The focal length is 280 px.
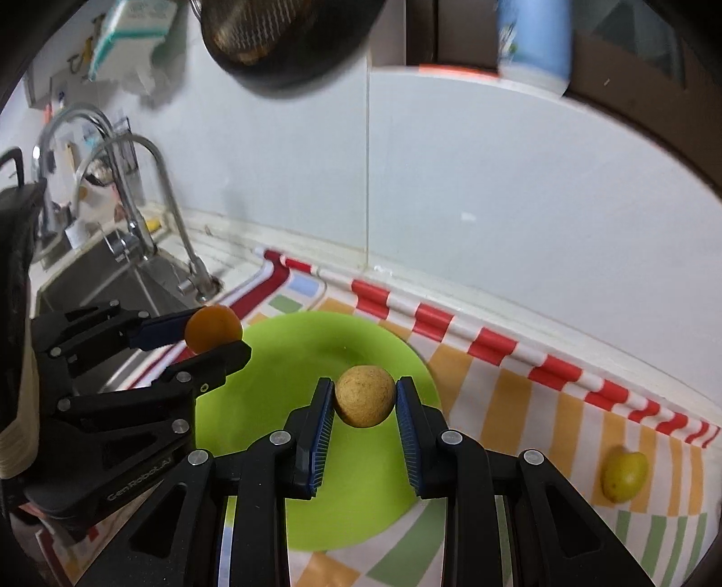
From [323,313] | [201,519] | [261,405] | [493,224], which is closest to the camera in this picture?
[201,519]

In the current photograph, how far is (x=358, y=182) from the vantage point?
0.243 metres

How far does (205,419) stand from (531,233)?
0.315 m

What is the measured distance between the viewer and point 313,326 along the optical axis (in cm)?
27.7

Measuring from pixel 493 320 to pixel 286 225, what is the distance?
266mm

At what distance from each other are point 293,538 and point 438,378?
0.187m

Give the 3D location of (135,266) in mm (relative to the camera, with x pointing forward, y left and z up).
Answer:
(445, 500, 96)

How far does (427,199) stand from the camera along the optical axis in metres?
0.221

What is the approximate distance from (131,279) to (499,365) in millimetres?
646

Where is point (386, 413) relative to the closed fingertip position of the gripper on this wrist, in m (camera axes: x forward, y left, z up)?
(-0.020, -0.008, -0.006)

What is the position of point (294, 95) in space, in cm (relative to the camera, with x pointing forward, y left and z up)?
(20.5, 6.9, 21.0)

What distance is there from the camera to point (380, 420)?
10.8 cm

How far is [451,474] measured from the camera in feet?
0.205

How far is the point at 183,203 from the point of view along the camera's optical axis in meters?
0.438

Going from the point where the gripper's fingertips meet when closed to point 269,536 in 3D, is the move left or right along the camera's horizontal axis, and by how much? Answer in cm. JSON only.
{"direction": "left", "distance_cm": 2.0}

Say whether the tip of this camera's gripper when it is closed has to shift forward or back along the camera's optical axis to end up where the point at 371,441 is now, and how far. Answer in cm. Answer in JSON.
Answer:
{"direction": "forward", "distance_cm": 7.4}

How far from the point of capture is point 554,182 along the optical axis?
0.153 meters

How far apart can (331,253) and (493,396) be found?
0.234 meters

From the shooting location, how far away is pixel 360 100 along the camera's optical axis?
18.6cm

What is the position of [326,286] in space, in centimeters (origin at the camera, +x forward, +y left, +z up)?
(33.2, 4.6, 2.9)

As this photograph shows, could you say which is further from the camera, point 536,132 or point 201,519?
point 536,132

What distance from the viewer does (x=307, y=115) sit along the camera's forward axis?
21.6 centimetres

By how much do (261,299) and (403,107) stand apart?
26.7cm

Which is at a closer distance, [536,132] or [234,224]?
[536,132]

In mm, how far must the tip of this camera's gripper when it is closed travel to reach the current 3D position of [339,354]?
136

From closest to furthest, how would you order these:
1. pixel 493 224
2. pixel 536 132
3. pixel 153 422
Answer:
pixel 153 422 < pixel 536 132 < pixel 493 224

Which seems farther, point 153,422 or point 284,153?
point 284,153
